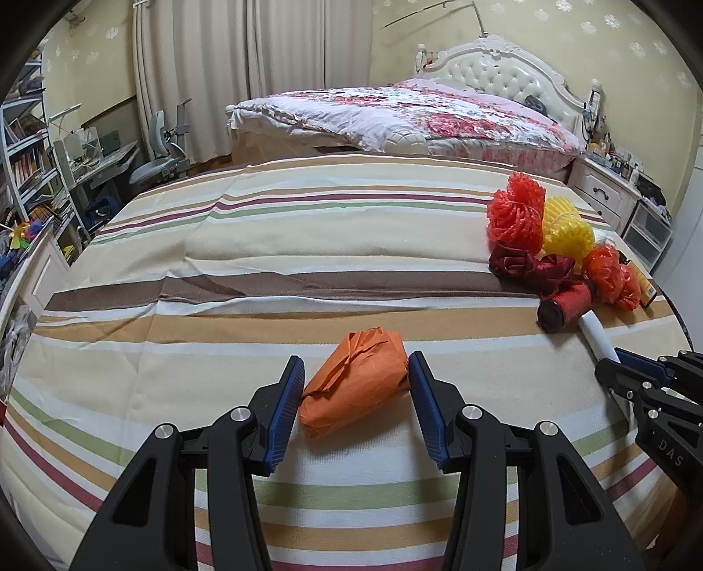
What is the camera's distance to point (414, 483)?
0.097 meters

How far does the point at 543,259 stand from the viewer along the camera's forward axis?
17.2 centimetres

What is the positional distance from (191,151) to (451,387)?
2878 mm

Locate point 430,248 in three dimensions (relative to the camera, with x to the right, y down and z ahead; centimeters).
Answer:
(6.0, -3.7, 20.6)

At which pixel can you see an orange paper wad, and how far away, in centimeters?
(355, 382), 10.5 centimeters

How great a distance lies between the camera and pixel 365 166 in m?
0.329

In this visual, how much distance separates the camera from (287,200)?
0.262 meters

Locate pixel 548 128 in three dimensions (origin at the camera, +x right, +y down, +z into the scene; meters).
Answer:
(1.111, -0.955, 1.016)

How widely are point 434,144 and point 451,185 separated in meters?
0.340

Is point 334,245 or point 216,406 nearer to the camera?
point 216,406

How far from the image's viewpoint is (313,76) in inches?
83.46

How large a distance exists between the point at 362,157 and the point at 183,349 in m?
0.332

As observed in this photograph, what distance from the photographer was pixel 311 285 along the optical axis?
17.8 cm

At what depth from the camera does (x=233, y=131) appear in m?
1.525

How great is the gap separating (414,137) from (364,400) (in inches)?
19.60

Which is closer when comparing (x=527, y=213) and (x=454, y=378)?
(x=454, y=378)

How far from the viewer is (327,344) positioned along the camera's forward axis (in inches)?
5.80

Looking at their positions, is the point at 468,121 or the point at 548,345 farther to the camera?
the point at 468,121
